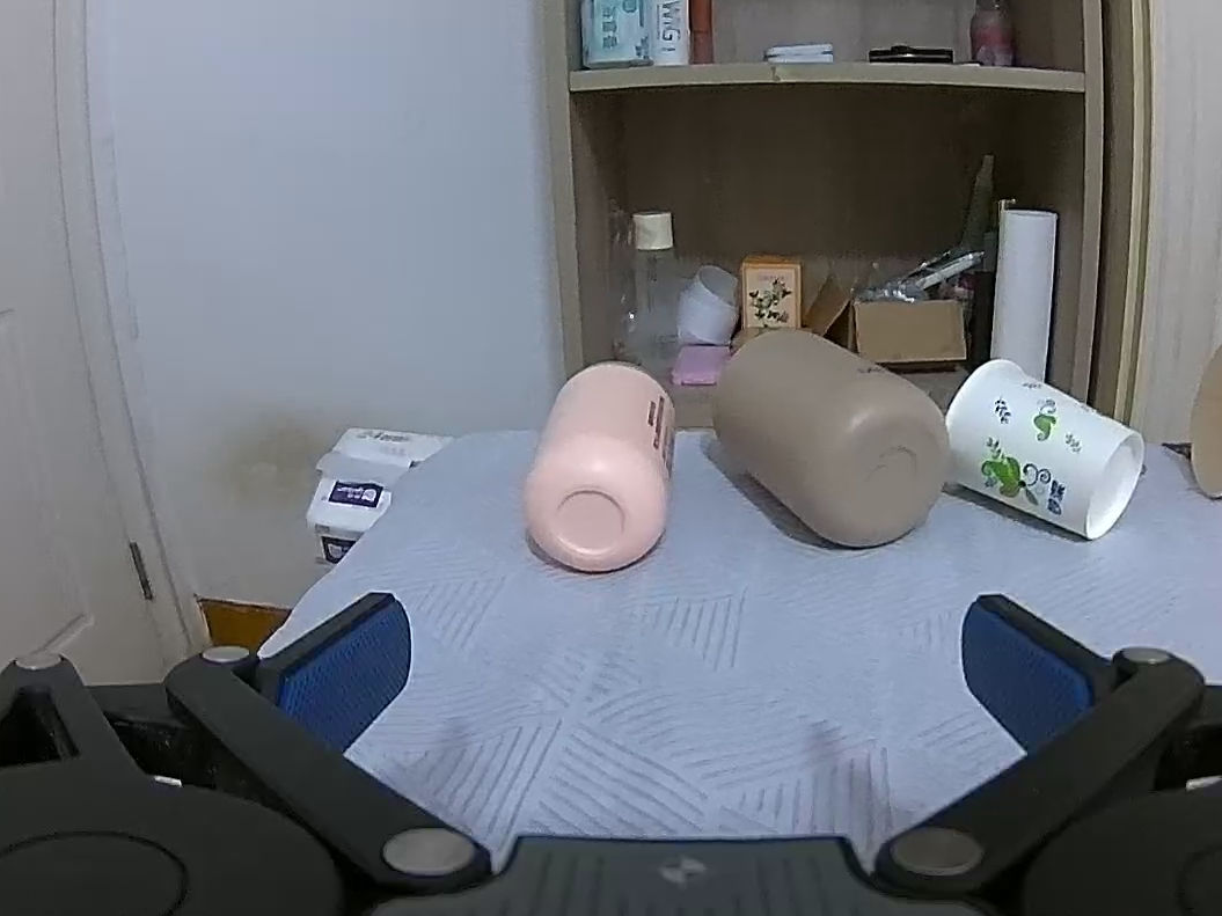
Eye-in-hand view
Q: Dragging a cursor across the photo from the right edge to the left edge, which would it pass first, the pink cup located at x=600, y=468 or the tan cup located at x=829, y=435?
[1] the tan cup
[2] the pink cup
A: [1]
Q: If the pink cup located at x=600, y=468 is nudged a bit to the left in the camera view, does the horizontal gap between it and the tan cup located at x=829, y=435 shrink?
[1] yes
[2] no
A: [2]
